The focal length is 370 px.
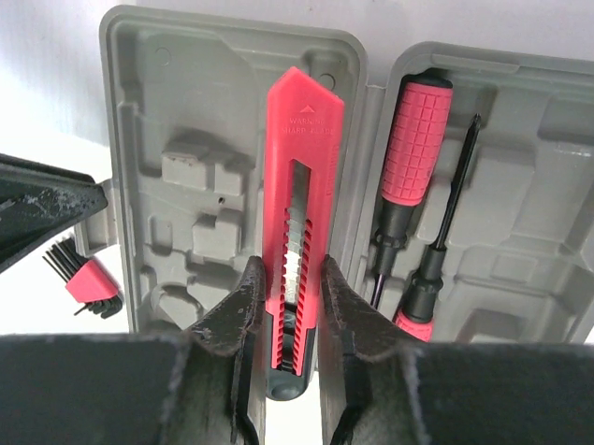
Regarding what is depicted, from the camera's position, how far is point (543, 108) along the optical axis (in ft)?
0.505

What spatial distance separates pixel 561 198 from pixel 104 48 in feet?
0.732

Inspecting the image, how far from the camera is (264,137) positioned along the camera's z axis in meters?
0.188

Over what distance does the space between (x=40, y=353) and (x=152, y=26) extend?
17.8cm

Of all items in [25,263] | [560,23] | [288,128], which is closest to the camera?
[288,128]

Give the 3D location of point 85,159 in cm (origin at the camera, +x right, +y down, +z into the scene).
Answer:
(-12.7, -3.8, 21.8)

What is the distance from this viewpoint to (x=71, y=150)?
218mm

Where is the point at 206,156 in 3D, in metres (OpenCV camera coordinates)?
(-0.047, -0.034, 0.189)

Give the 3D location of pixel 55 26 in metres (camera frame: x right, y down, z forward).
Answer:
(-0.126, -0.102, 0.190)

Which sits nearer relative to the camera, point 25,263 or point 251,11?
point 251,11

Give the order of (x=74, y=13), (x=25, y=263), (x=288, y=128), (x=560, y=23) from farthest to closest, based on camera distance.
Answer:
(x=25, y=263) > (x=74, y=13) > (x=560, y=23) > (x=288, y=128)

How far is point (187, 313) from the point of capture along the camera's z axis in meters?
0.234

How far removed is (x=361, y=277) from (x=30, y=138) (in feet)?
0.696

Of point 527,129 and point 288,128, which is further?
point 527,129

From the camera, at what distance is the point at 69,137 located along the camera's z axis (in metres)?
0.214

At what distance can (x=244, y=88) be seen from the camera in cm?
18.0

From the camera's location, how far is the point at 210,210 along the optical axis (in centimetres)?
20.5

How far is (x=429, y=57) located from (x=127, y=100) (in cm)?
14.4

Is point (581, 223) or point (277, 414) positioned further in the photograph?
point (277, 414)

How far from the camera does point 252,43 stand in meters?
0.159

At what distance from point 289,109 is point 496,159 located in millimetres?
105

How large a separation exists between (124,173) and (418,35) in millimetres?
161

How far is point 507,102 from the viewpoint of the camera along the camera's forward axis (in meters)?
0.155
